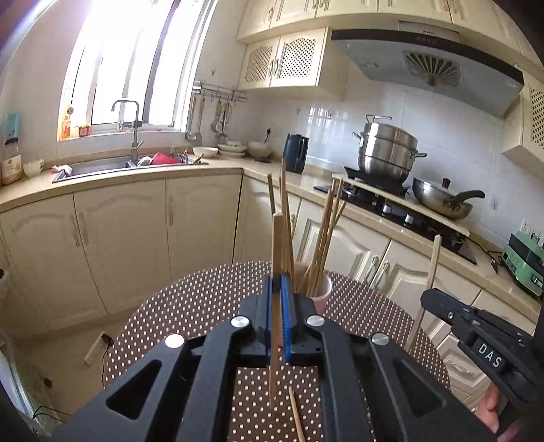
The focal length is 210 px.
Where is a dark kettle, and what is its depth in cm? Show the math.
Pixel: (295, 149)
Endpoints: (283, 151), (306, 155)
Size in the image = √((306 − 283)² + (155 − 151)²) = 23 px
True size ≈ 13.7 cm
Depth = focal length × true size / size in the image = 210 × 13.7 / 23 = 125.1 cm
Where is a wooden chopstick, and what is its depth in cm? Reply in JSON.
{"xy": [437, 244], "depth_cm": 14.6}
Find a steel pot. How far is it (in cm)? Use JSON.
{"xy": [388, 152], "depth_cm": 77.0}
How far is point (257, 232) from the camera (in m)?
1.142
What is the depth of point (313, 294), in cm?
29.6
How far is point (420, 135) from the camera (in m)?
0.910
